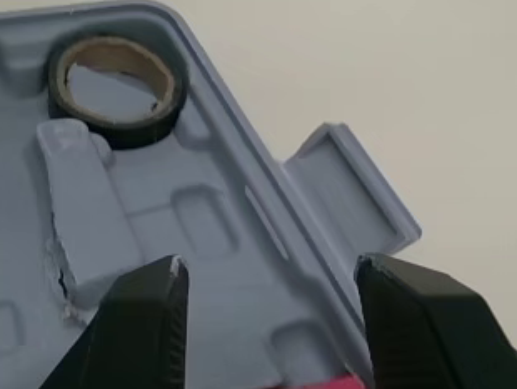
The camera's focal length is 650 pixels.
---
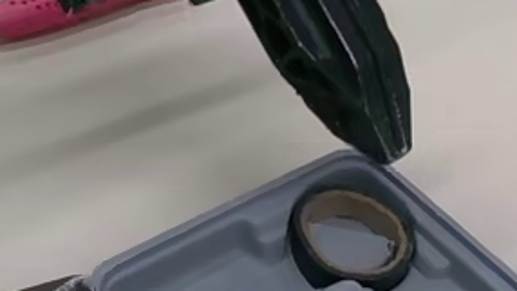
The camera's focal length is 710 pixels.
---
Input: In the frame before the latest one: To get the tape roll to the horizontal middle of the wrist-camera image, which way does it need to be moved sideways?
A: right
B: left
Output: A
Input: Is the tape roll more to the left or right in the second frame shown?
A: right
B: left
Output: A
